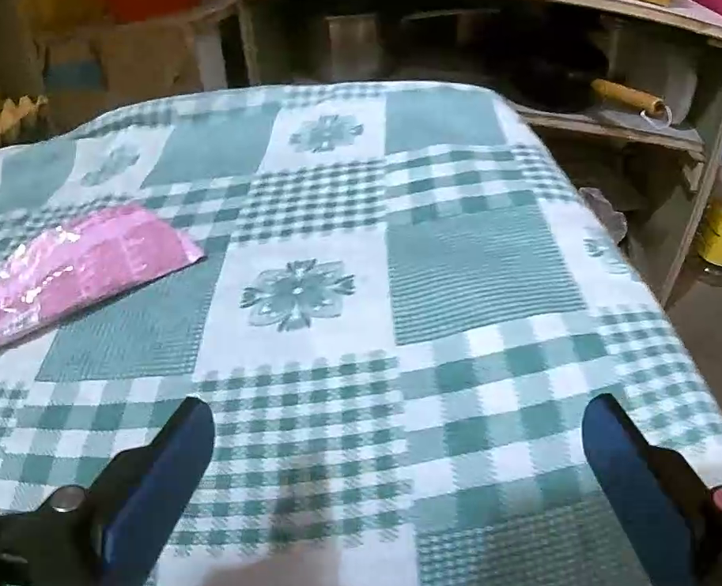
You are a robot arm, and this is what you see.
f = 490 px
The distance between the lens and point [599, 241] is 8.5 in.
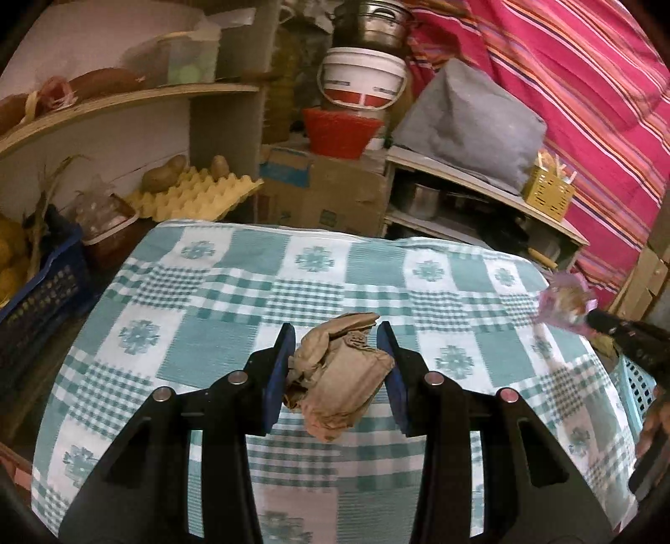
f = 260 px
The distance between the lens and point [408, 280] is 13.0 in.
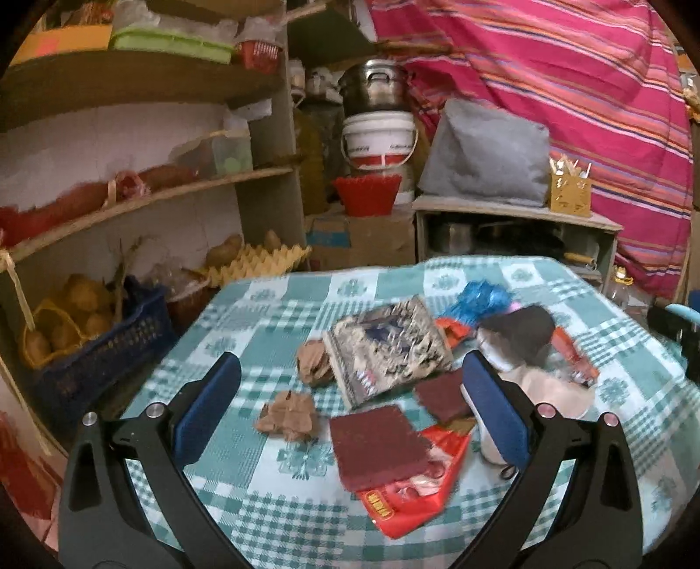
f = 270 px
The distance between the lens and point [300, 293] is 17.8 in.
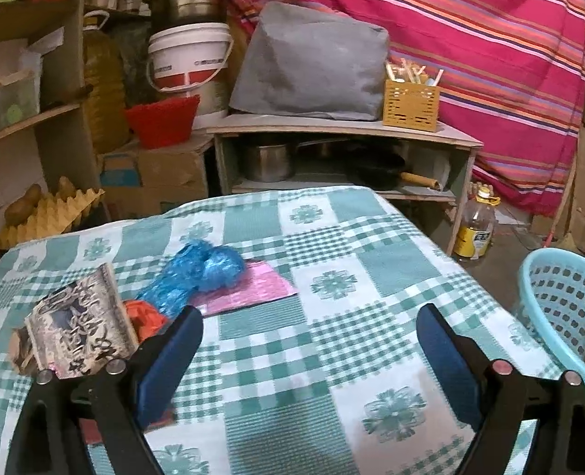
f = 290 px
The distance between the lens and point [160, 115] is 25.9 in.
